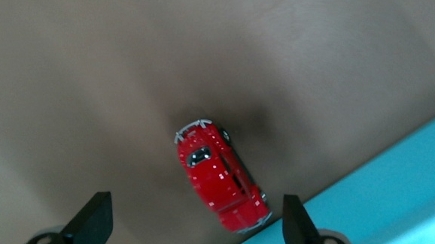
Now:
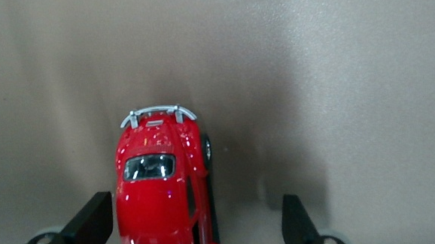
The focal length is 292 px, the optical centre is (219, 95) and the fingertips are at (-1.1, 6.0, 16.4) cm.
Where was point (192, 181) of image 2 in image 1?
[223, 155]
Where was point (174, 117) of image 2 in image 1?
[200, 126]
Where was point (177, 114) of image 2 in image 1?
[201, 124]
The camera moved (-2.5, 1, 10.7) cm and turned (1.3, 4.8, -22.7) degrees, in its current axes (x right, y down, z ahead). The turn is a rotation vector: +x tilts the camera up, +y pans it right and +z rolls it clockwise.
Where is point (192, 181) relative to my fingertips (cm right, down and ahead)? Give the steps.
Match in image 1: (223, 155)
Lens distortion: small
With the camera's turn undone = (223, 155) rotated by (-1.3, -4.8, 22.7) degrees = (174, 154)
Parallax in y = 154 - 181 = -27 px
Pixels from centre = 154 - 95 = 59 px
Depth = (focal length * move down - pixels from centre * move ahead) / parallax = (292 * 1 - 59 * 10.7) / (-27) = (292 - 631.3) / (-27) = -339.3 / (-27) = 12.6 cm
Right of the camera = (x - centre x) * depth / focal length = (192 - 219) * 12.6 / 292 = -1.2 cm
Down from the camera = (y - centre y) * depth / focal length = (181 - 95) * 12.6 / 292 = 3.7 cm
From the fingertips = (right, down, depth) - fingertips = (-1.2, 3.7, 12.6) - (-1.1, 6.0, 16.4) = (-0.1, -2.3, -3.8) cm
Is that point where the fingertips would close? no
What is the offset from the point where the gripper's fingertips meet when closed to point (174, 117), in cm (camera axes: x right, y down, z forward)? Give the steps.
Match in image 1: (200, 126)
Lens distortion: small
With the camera's turn undone = (200, 126) rotated by (-1.3, -4.8, 22.7) degrees = (164, 118)
Parallax in x = 164 - 174 = -10 px
Pixels from centre = 164 - 219 = -55 px
Depth = (focal length * move right - pixels from centre * move ahead) / parallax = (292 * (-2.5) - (-55) * 10.7) / (-10) = (-730 - (-588.5)) / (-10) = -141.5 / (-10) = 14.2 cm
Right of the camera = (x - centre x) * depth / focal length = (174 - 219) * 14.2 / 292 = -2.2 cm
Down from the camera = (y - centre y) * depth / focal length = (117 - 95) * 14.2 / 292 = 1.1 cm
From the fingertips = (right, down, depth) - fingertips = (-2.2, 1.1, 14.2) - (-1.1, 6.0, 16.4) = (-1.1, -4.9, -2.2) cm
Is that point where the fingertips would close? no
